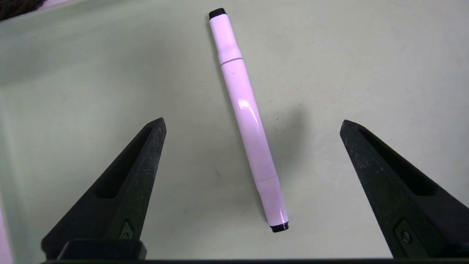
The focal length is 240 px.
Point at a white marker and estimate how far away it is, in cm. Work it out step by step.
Location: (243, 109)
Edges: (237, 123), (260, 116)
Size in the image = √((260 - 237)² + (123 - 116)²) = 24 px
True size ≈ 1.6 cm
Distance = focal length · true size / size in the image = 240 · 1.6 / 24 = 16.0 cm
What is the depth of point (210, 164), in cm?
17.1
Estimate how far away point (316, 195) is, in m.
0.165
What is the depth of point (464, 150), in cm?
15.7
